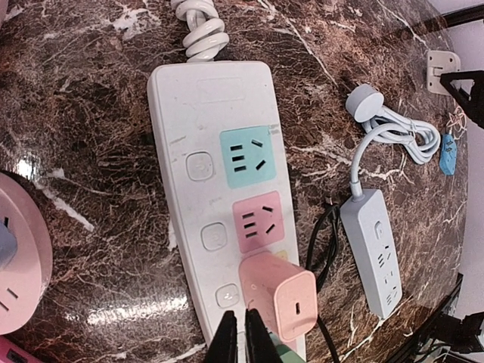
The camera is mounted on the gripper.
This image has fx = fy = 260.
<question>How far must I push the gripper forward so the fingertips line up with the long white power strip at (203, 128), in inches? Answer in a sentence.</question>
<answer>Looking down the gripper's axis, the fingertips are behind the long white power strip at (203, 128) by 3.1 in.</answer>
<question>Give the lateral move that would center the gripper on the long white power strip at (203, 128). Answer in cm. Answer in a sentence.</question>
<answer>The side-to-side move that centers the gripper on the long white power strip at (203, 128) is 2.1 cm left.</answer>
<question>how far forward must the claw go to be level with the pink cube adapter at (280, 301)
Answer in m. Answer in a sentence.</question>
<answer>Depth-wise, along the approach, the pink cube adapter at (280, 301) lies in front of the fingers by 0.023 m.</answer>
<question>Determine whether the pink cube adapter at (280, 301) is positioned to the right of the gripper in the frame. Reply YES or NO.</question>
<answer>YES</answer>
